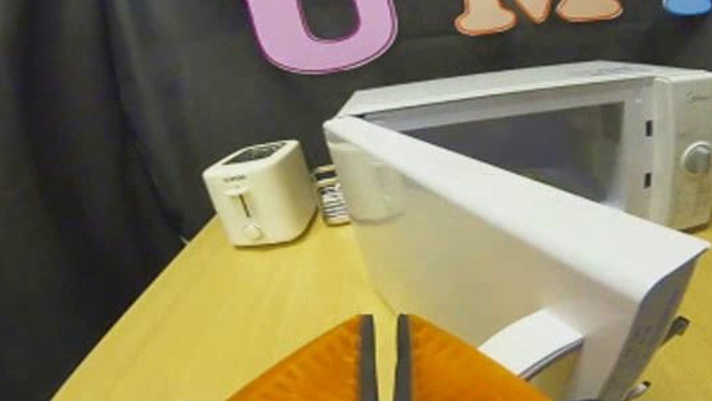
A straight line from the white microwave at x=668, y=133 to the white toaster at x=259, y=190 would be 20.9 in long.
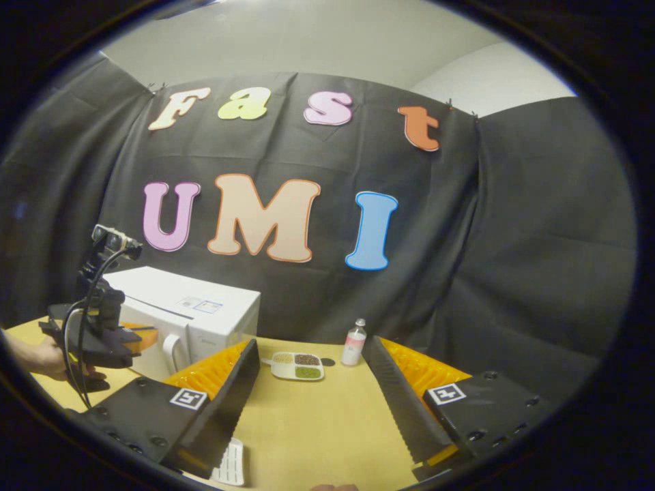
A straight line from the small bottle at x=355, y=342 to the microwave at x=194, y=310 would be 18.7 in long.
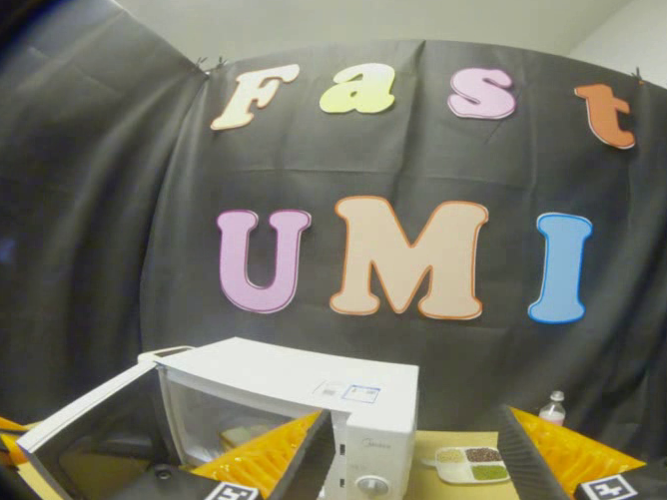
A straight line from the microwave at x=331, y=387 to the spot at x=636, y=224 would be 34.6 in long.
